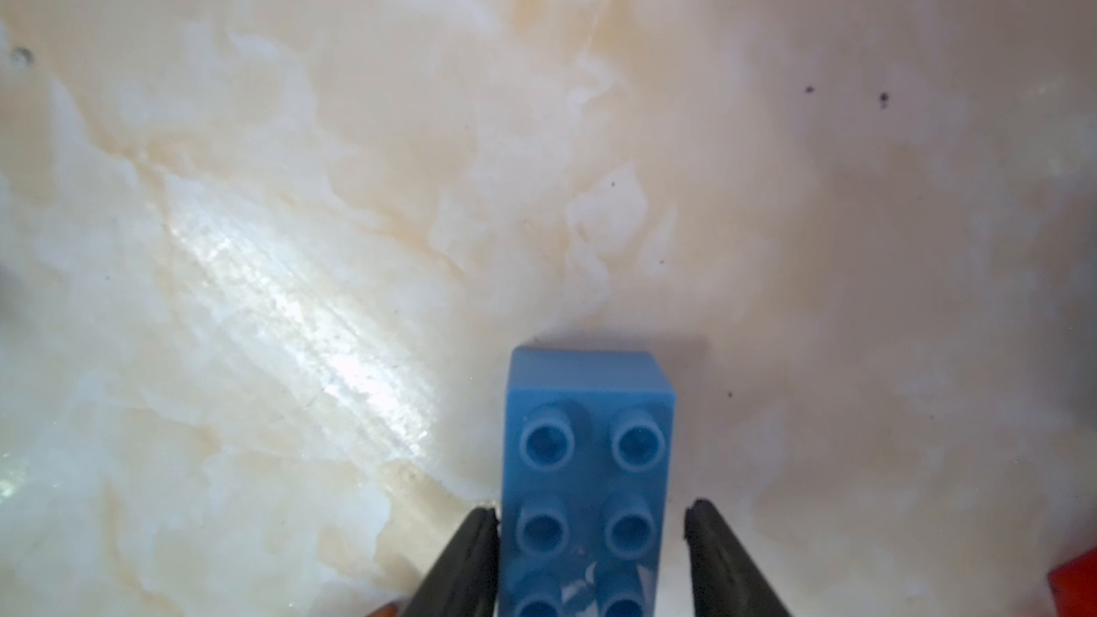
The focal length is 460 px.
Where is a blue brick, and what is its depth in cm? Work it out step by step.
Pixel: (591, 403)
Edges: (502, 522), (661, 528)
Apparent span = sqrt((661 - 502)^2 + (528 - 522)^2) = 159 px
Real span ≈ 2.9 cm
Distance from the camera = focal length * real span / apparent span = 460 * 2.9 / 159 = 8.4 cm
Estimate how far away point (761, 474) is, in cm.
11.2
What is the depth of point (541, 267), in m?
0.098
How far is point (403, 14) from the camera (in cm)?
8.8
